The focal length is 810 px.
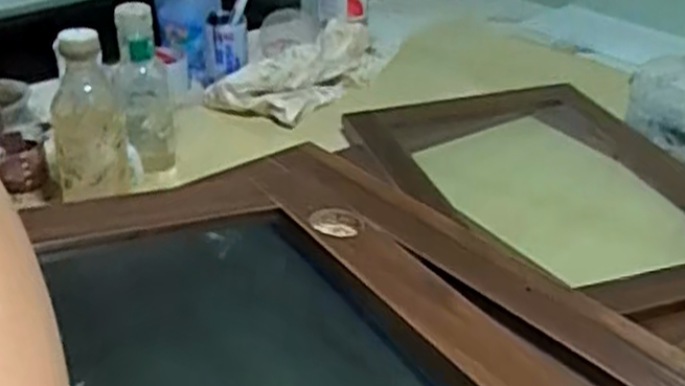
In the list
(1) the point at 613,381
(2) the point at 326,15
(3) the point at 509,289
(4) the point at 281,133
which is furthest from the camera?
(2) the point at 326,15

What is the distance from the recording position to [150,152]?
1000 mm

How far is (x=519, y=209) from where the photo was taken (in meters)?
1.217

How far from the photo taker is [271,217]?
1.747 ft

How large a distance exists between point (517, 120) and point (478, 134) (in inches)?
2.20

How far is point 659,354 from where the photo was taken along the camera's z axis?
43.7 centimetres

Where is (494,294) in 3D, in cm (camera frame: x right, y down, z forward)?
(8.9, 6.0, 48.1)

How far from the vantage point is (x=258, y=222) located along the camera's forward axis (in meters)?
0.539

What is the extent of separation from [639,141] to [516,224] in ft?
0.920

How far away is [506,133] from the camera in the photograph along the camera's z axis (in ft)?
3.414

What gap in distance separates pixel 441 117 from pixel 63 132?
0.463 m

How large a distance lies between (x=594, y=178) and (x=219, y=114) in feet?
1.716

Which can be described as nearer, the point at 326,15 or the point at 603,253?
the point at 603,253

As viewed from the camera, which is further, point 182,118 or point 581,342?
point 182,118

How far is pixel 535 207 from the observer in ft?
3.964

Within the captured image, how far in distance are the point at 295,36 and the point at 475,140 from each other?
419 mm

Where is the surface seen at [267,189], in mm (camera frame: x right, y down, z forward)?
(-50, -2, 537)

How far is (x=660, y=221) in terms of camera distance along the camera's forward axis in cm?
105.1

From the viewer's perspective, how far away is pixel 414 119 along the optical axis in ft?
3.429

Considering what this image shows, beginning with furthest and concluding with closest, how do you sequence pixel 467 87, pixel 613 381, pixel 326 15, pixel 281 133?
pixel 326 15, pixel 467 87, pixel 281 133, pixel 613 381

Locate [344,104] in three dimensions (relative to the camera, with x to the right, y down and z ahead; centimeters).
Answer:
(0.3, -12.0, 109.8)

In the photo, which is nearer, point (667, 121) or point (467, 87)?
point (667, 121)

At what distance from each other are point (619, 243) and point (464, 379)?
2.683 feet
